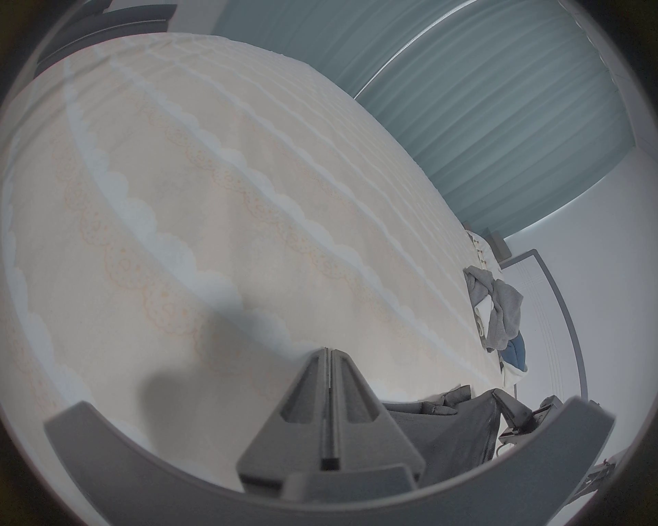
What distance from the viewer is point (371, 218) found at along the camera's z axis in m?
0.185

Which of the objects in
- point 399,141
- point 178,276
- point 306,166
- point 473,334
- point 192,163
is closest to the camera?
point 178,276

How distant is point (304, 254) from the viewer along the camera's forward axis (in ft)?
0.362

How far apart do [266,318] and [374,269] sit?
0.100 m

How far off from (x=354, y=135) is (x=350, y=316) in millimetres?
364

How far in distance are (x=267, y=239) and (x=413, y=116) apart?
1.399 metres

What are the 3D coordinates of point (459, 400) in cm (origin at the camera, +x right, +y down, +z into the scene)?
(15.5, 16.1, 14.5)

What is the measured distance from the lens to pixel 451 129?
0.857 m

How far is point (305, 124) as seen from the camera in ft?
0.645

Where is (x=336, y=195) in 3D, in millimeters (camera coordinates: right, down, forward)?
(7, -65, 162)

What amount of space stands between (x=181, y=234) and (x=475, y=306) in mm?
504

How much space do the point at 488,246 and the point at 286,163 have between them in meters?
1.325

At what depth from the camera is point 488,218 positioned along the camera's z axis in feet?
3.818

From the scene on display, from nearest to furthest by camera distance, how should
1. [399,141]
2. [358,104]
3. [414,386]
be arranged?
[414,386], [358,104], [399,141]

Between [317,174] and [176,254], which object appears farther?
[317,174]

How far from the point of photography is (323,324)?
0.098 m

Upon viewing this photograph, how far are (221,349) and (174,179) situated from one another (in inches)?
3.70

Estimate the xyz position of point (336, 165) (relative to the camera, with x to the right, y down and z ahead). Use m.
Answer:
(0.009, -0.114, 0.190)

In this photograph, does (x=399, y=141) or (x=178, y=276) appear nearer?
(x=178, y=276)

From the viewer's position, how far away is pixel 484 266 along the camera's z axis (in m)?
0.807

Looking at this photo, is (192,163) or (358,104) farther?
(358,104)

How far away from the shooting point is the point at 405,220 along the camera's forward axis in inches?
10.03

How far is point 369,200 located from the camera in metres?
0.202
